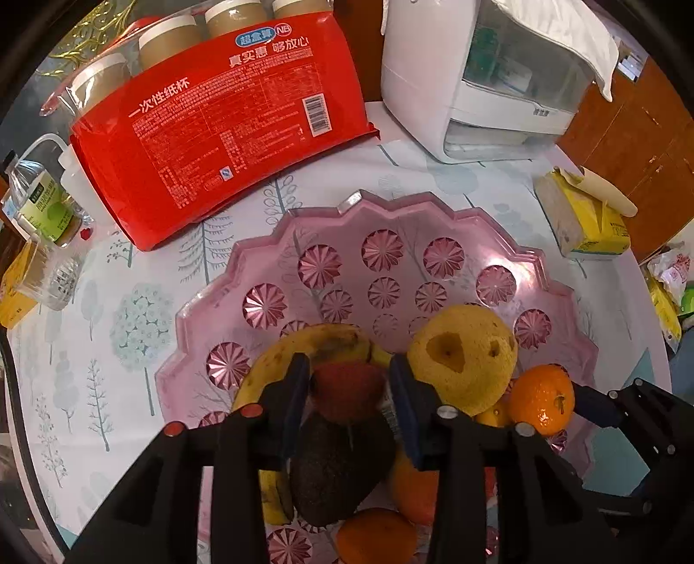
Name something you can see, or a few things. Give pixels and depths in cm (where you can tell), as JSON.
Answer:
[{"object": "bottle", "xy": [41, 203]}, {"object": "white appliance", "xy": [477, 78]}, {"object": "dark avocado", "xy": [334, 473], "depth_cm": 11.2}, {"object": "banana", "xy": [303, 347]}, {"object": "big yellow fruit", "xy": [464, 355], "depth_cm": 13.0}, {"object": "red apple", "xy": [347, 390], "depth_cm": 10.7}]

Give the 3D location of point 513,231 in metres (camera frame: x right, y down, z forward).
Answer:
(0.180, -0.068, 0.239)

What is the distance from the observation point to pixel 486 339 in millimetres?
125

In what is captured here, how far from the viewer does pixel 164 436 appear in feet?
0.194

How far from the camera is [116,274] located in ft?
0.704

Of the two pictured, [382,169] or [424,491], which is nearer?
[424,491]

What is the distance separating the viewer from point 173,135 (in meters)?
0.152

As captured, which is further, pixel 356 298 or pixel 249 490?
pixel 356 298

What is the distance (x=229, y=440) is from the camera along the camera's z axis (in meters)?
0.062

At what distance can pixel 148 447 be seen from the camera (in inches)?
2.11

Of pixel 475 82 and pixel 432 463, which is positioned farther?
pixel 475 82

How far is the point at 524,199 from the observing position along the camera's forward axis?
0.259 metres

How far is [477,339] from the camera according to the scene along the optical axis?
0.128m

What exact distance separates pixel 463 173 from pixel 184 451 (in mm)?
338

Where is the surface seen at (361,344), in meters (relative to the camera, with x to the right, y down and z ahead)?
(0.010, 0.031, 0.164)

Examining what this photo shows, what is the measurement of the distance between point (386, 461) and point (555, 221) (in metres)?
0.306

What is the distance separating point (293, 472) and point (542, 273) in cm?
19.9
